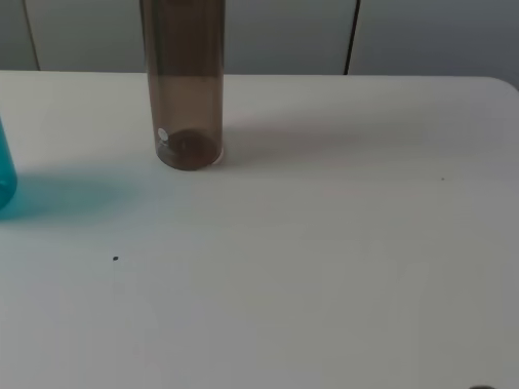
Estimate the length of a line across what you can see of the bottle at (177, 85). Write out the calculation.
Real size ~ 6.1 cm
Edges: (149, 85), (222, 85)
Apparent size = 222 - 149 = 73 px
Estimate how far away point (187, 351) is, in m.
0.442
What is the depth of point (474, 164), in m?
0.575
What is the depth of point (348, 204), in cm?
54.0
